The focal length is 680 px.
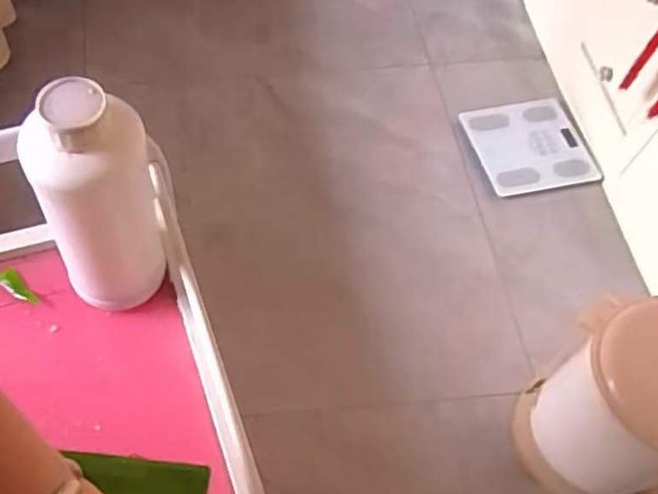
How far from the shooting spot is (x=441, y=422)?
1.338 meters

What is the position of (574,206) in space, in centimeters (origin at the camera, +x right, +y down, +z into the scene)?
(51.2, -8.0, 157.9)

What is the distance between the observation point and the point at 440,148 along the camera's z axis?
1.658 meters

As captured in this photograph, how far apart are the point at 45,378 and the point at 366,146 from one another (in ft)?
4.010

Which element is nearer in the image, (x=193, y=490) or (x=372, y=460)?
(x=193, y=490)

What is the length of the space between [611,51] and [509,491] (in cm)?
93.9

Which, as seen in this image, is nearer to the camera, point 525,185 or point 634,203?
point 634,203

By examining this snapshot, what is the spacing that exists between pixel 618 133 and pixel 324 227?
0.642 m

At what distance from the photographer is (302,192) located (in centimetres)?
164.7

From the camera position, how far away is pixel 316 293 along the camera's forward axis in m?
1.510

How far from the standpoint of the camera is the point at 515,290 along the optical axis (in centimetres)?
148.1

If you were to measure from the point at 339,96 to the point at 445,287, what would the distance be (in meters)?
0.553

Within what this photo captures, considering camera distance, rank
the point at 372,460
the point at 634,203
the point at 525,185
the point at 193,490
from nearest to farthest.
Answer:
1. the point at 193,490
2. the point at 372,460
3. the point at 634,203
4. the point at 525,185

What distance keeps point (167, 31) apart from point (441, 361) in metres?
1.057

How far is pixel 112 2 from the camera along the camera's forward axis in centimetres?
173.5

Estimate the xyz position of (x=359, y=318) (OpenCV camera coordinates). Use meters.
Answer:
(0.051, 0.158, 1.469)

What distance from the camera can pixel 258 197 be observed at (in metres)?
1.628

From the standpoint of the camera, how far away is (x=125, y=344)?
22.76 inches

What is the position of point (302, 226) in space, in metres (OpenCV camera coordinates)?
(-0.077, -0.043, 1.605)

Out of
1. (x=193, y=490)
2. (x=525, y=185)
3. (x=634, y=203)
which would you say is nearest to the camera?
(x=193, y=490)

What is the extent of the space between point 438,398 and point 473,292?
264 mm

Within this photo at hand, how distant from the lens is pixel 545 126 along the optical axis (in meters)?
1.696
